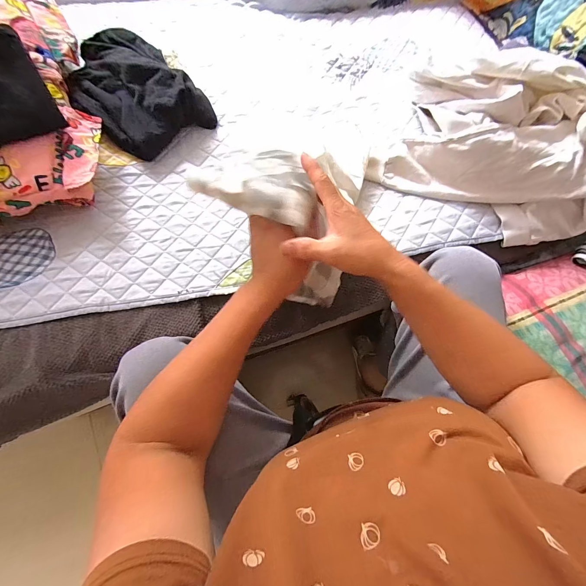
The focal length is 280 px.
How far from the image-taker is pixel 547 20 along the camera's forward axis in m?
0.668

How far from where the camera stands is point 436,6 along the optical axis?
0.769 m

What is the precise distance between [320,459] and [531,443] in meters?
0.188

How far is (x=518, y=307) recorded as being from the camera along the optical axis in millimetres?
519

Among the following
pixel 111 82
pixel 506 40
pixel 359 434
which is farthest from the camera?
pixel 506 40

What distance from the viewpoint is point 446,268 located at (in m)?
0.452

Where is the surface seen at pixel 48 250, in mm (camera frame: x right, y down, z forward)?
(-436, -75, 506)

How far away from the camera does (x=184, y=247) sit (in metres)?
0.513

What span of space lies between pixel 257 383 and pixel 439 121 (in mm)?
1125

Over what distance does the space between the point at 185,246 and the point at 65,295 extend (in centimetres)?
20.9

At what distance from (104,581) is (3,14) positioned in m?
0.867

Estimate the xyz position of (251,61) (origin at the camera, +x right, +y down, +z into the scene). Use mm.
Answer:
(-98, -540, 664)

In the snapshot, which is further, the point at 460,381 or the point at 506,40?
the point at 506,40

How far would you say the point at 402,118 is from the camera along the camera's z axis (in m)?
0.630

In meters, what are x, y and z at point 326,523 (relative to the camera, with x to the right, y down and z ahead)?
(0.027, 0.183, 0.225)

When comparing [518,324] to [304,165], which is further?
[518,324]

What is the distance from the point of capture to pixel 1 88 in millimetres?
438

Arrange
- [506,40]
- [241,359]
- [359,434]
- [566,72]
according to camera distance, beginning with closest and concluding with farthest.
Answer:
[359,434], [241,359], [566,72], [506,40]

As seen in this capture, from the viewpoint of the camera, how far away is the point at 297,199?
0.332 m

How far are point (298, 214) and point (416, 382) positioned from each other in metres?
0.329

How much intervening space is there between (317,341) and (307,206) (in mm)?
1126

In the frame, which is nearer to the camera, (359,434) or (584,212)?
(359,434)

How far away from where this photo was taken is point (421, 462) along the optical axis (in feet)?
0.812
